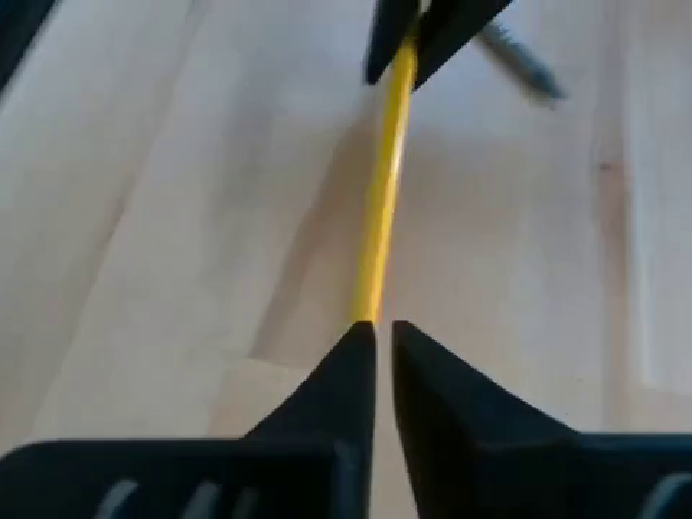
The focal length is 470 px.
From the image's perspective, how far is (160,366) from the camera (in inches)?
5.01

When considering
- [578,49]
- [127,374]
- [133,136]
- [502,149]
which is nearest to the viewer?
[127,374]

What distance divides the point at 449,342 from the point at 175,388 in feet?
0.263

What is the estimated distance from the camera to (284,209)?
0.487ft

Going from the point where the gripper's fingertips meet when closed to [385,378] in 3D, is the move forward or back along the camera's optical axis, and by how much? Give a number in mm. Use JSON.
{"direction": "forward", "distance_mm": 27}

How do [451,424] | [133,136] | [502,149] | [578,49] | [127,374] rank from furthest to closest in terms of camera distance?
[578,49], [502,149], [133,136], [127,374], [451,424]

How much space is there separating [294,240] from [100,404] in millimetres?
70

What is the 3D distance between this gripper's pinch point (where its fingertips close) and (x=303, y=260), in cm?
4.6

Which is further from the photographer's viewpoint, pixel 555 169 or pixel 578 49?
pixel 578 49

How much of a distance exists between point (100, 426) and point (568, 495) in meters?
0.119

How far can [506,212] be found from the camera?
0.528 feet

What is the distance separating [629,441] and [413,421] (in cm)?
5.0

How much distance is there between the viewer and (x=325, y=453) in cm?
3.5

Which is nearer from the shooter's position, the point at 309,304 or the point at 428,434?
the point at 428,434

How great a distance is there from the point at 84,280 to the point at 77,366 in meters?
0.024

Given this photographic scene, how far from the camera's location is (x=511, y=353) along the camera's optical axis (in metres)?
0.144

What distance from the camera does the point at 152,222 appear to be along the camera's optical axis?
140 mm

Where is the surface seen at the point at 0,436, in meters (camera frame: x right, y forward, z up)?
(-0.087, 0.116, -0.045)

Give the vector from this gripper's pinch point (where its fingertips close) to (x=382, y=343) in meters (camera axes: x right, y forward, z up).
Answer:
(0.001, 0.030, -0.006)

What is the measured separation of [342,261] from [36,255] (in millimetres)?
88

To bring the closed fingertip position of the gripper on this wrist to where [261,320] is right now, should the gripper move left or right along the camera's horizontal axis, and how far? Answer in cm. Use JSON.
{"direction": "left", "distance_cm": 3.4}

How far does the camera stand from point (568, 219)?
16.4cm

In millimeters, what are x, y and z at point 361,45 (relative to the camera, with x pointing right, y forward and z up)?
(6, 175, 80)

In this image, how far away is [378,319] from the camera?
0.464 feet

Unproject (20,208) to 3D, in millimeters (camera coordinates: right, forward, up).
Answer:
(-96, 135, 15)

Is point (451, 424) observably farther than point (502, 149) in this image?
No

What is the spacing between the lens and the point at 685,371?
152 millimetres
